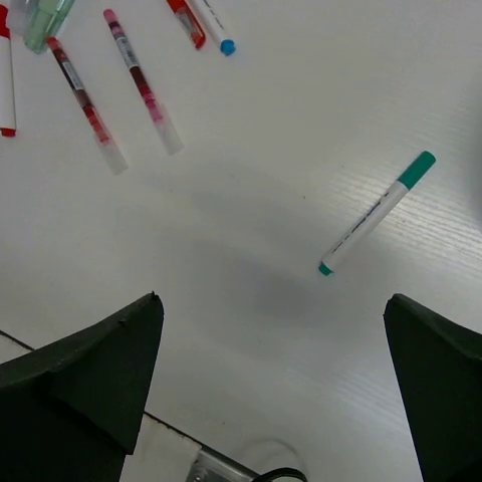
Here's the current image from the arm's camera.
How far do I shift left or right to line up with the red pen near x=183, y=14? 7.7 centimeters left.
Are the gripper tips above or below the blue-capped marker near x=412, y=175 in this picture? Below.
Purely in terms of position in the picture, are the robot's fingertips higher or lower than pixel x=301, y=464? Higher.
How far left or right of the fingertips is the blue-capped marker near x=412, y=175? 10.4 centimeters right.
